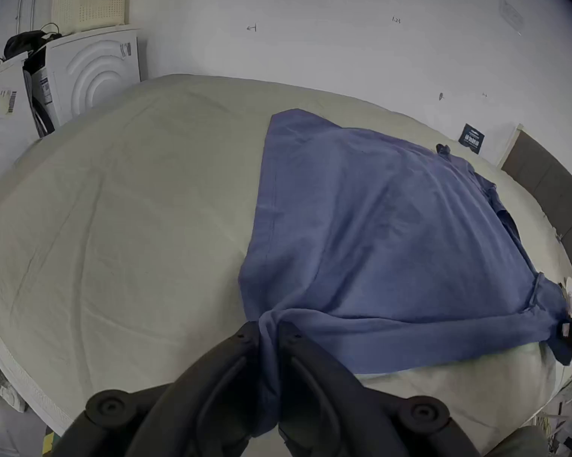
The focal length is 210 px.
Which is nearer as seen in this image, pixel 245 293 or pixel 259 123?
pixel 245 293

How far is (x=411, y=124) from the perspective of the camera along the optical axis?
73.0cm

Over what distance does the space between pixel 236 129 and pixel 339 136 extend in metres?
0.18

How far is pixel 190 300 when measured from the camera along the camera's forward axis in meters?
0.14

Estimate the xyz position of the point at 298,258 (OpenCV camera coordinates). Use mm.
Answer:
(11, 25, 177)

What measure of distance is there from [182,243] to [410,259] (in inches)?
8.79

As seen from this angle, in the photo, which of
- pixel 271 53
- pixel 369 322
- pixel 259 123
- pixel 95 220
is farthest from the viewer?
pixel 271 53

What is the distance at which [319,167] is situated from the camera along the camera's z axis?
26.9 centimetres

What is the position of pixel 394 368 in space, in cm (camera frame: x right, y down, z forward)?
(8.6, 10.6, 12.8)

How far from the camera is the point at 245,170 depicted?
25.8cm

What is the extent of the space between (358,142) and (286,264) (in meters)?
0.28

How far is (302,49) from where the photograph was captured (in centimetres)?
76.1

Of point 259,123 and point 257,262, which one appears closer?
point 257,262

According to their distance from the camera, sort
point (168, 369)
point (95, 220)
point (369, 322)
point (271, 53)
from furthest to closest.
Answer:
point (271, 53) → point (95, 220) → point (369, 322) → point (168, 369)

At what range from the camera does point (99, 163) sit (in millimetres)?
240

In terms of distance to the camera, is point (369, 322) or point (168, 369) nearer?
point (168, 369)

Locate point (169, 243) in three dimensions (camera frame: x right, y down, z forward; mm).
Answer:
(-104, 13, 172)

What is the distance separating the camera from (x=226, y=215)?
0.20 metres

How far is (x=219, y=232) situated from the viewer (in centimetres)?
19.0

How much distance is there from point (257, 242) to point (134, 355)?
13.7 centimetres

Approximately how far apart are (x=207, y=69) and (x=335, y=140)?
988mm

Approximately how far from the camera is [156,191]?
213 millimetres

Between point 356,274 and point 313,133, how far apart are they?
0.26 meters
